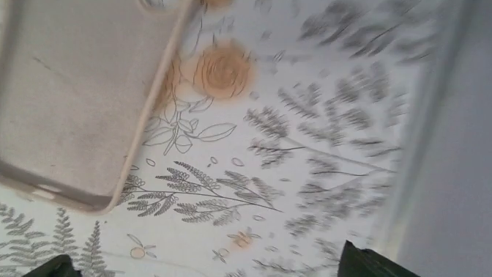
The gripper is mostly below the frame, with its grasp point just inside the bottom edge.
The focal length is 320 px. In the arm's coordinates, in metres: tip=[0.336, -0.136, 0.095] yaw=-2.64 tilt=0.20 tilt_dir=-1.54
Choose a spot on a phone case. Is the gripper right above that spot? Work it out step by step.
Phone case: pixel (86, 47)
Spot straight below the gripper: (203, 180)
Gap right in the picture ≈ -0.056 m
Gap up in the picture ≈ 0.071 m
Picture right, in the arm's axes = (cos(yaw), sin(yaw)) = (cos(-2.64), sin(-2.64)) = (-0.877, -0.481)
Picture up, in the arm's axes = (-sin(yaw), cos(yaw)) = (0.481, -0.877)
Move = gap right × picture right + gap up × picture up = -0.056 × (-0.877, -0.481) + 0.071 × (0.481, -0.877) = (0.083, -0.035) m
Target = tip + move = (0.336, -0.136) + (0.083, -0.035) = (0.419, -0.171) m
Length of the move = √(0.083² + (-0.035)²) = 0.090 m
Lined up (within 0.02 m)? 0.090 ≥ 0.02, so no
